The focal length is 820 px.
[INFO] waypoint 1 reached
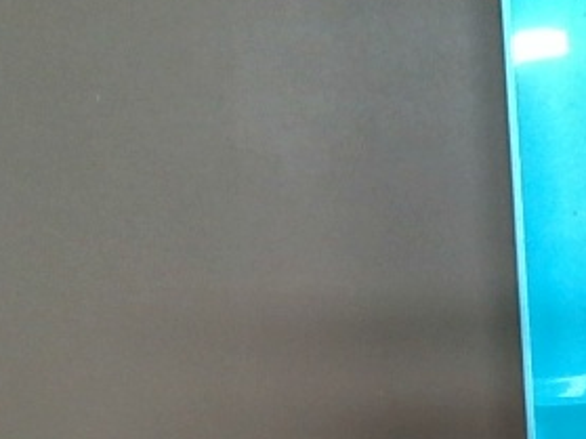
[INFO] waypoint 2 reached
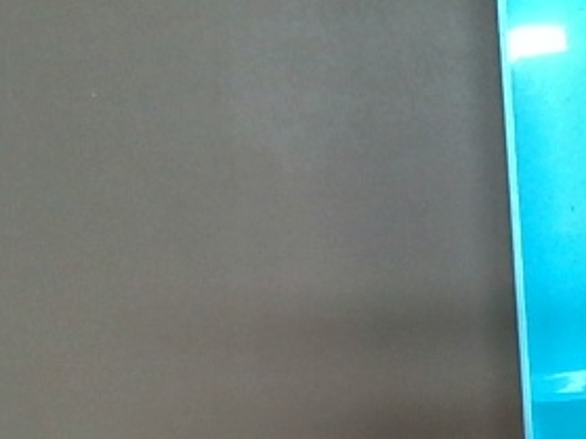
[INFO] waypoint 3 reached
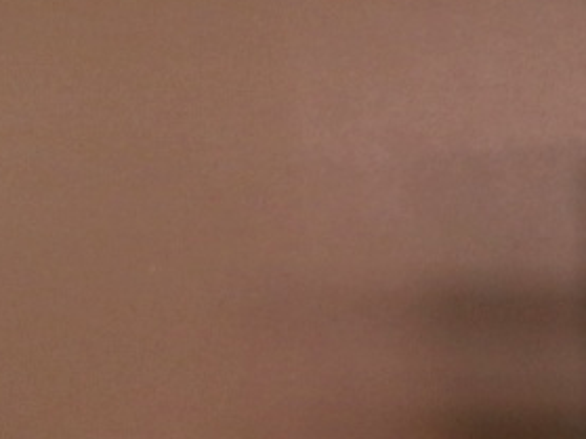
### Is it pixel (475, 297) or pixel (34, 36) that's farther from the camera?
pixel (34, 36)

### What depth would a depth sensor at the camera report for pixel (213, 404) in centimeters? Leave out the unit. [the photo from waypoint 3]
49.6

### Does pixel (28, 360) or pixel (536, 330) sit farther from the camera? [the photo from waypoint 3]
pixel (28, 360)

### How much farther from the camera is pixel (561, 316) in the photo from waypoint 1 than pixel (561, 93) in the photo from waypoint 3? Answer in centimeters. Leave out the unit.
10.7

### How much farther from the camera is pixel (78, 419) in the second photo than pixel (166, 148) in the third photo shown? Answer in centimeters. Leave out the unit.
10.3

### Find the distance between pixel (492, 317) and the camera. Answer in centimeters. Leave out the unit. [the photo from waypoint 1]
54.8

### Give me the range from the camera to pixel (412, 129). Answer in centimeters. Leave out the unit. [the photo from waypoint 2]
55.0

